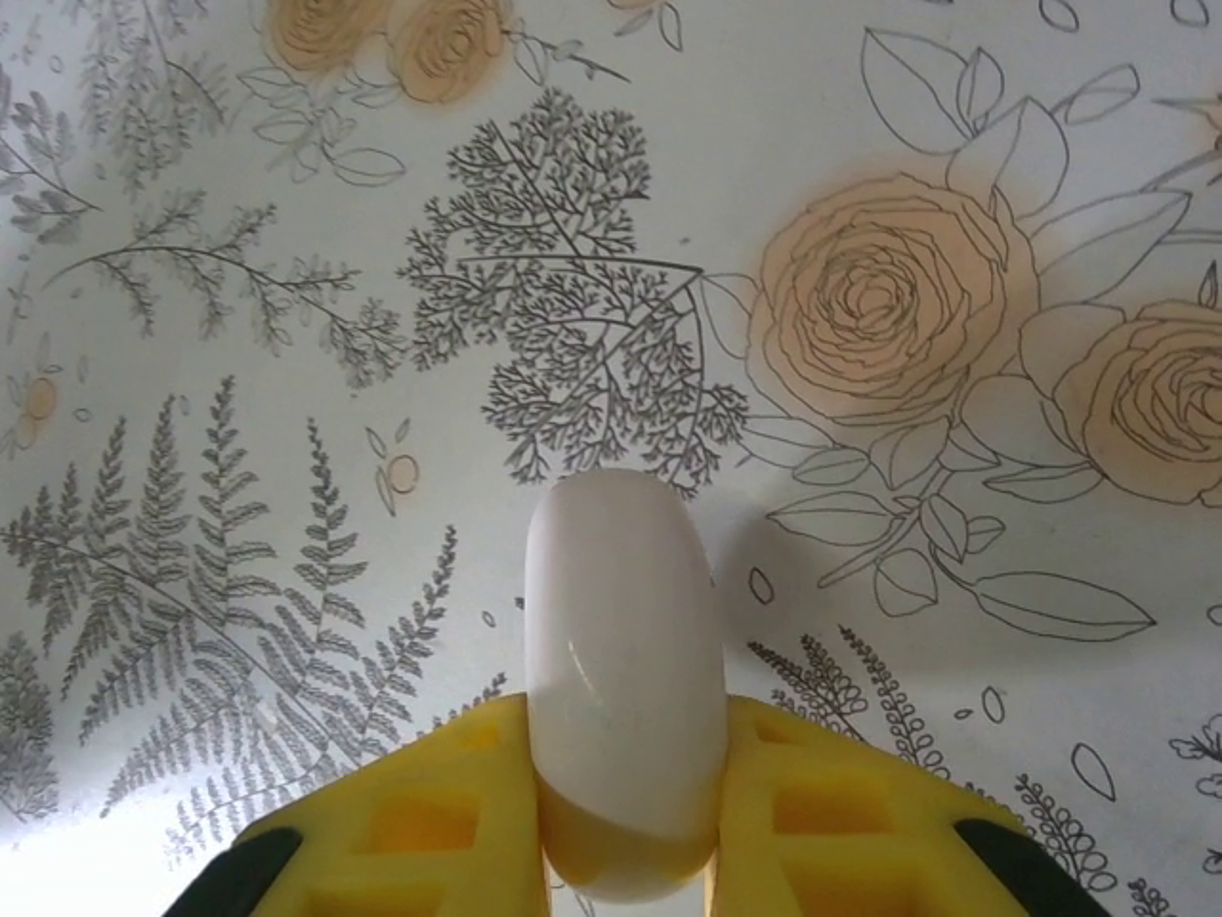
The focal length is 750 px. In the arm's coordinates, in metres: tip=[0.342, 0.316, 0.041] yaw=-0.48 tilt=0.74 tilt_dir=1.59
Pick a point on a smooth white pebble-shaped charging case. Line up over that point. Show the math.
Smooth white pebble-shaped charging case: at (621, 633)
Spot straight below the gripper: (626, 742)
Gap right in the image ~ 0.010 m
Gap up in the image ~ 0.014 m
Image right, in the arm's axes = (cos(yaw), sin(yaw)) = (cos(-0.48), sin(-0.48)) = (0.887, -0.462)
Image up, in the arm's axes = (-sin(yaw), cos(yaw)) = (0.462, 0.887)
Move = gap right * image right + gap up * image up = 0.010 * (0.887, -0.462) + 0.014 * (0.462, 0.887) = (0.015, 0.008) m
Goal = tip + move = (0.342, 0.316) + (0.015, 0.008) = (0.357, 0.324) m
Distance to move = sqrt(0.015**2 + 0.008**2) = 0.017 m
Lined up to begin with (within 0.02 m)? 0.017 < 0.02, so yes
